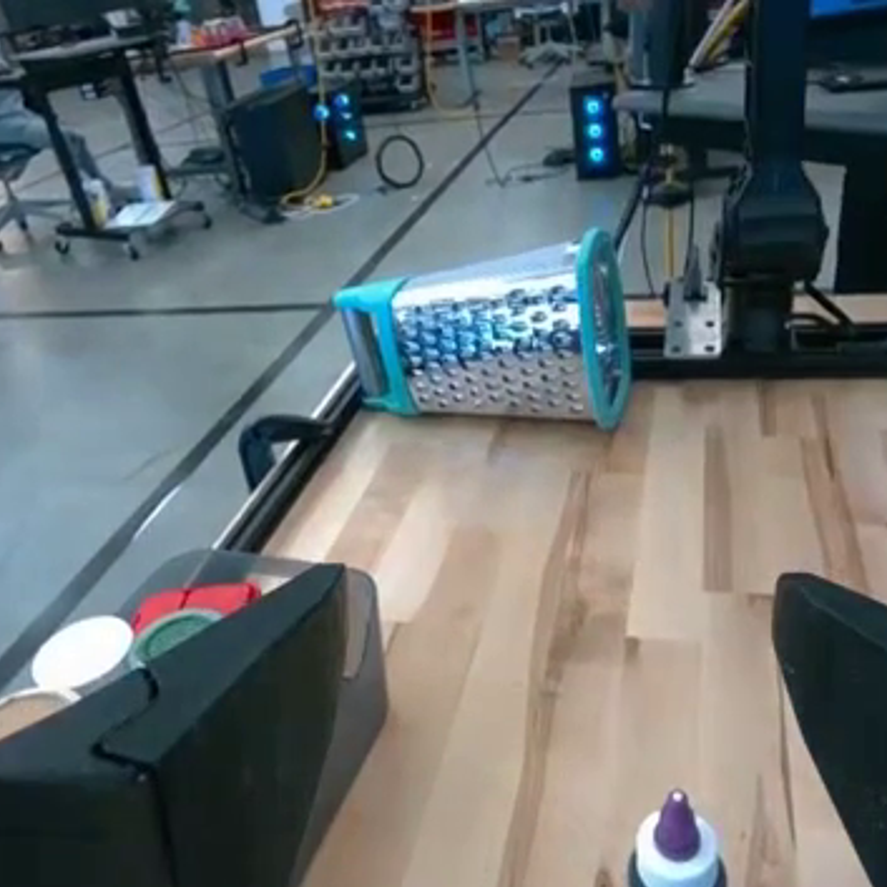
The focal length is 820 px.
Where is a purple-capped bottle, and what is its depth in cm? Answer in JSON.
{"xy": [674, 865], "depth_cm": 26.9}
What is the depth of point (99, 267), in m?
4.016
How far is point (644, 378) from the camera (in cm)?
75.0
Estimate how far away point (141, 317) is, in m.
3.414
